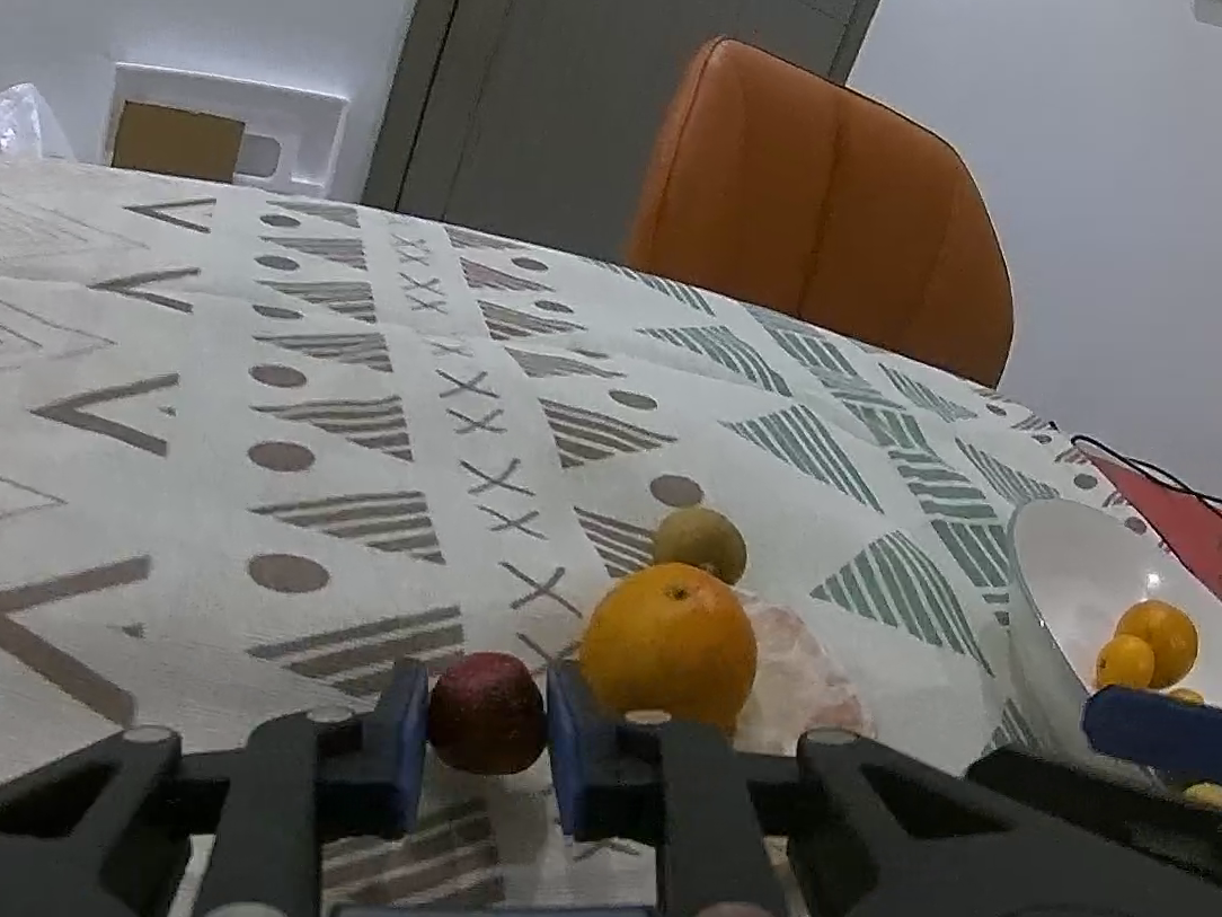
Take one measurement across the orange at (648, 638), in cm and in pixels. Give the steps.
Real span ≈ 3.9 cm
Endpoints: (586, 628), (755, 657)
Span in pixels = sqrt((755 - 586)^2 + (657 - 628)^2) = 171 px
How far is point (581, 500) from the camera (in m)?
0.25
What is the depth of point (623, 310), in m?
0.40
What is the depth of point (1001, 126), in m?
1.11
